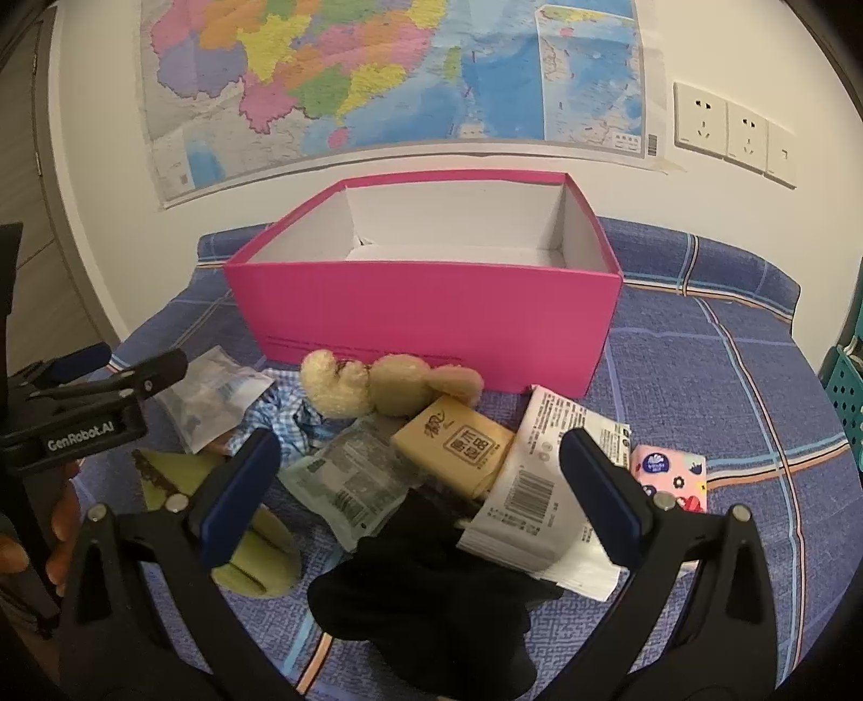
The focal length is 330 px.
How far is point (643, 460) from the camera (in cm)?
15.8
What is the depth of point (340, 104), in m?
0.346
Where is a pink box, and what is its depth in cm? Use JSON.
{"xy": [495, 273], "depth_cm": 17.9}
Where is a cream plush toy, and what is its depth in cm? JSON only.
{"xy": [399, 385], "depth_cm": 22.2}
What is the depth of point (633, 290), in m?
0.340
